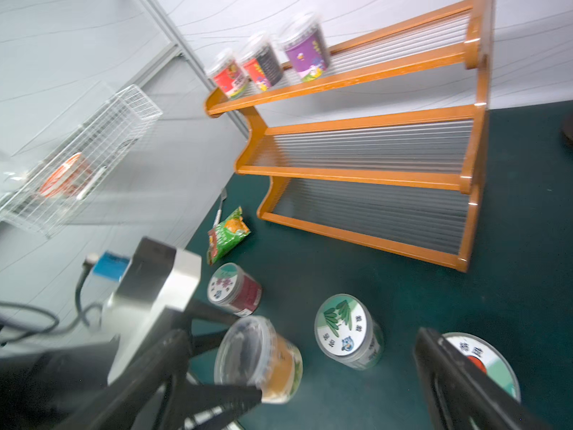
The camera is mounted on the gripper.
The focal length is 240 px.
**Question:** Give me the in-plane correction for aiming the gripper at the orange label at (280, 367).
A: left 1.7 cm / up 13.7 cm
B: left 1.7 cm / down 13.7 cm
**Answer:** B

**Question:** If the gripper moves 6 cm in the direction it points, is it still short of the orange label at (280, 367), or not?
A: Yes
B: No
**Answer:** A

